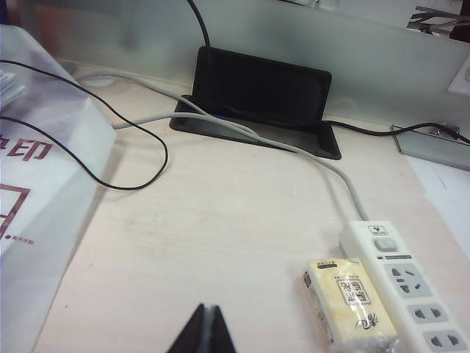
Pushing it away from the image centre, which direction does the power strip near (407, 293) go: left or right?
right
Compared with the right side of the image, does the left side show less or more of the packet near (346, 300)?
less
If you stood beside the camera facing the same way as the lens, which side is the power strip near (407, 293) on, left or right?
right
